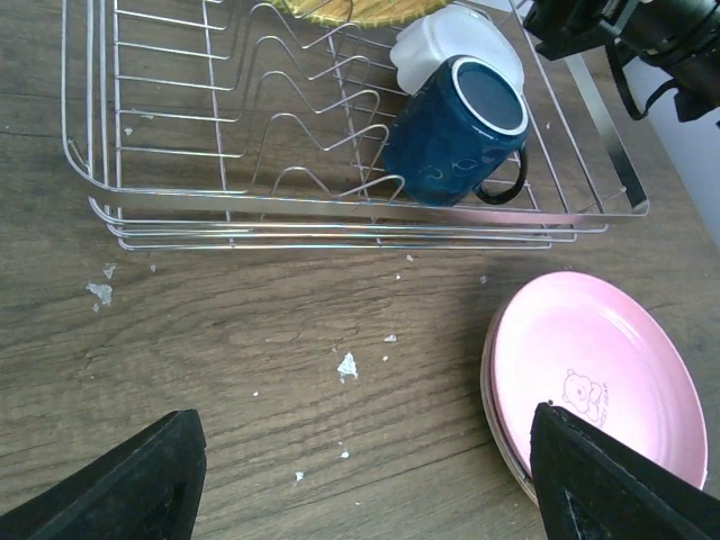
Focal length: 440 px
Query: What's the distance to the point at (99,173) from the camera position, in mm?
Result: About 288 millimeters.
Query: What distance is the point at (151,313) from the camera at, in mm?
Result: About 270 millimeters.
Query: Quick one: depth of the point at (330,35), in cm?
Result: About 43.2 centimeters.
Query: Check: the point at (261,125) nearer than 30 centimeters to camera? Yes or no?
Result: No.
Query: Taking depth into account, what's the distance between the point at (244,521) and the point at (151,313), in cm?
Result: About 13.4 centimeters.
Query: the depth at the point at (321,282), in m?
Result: About 0.330 meters.
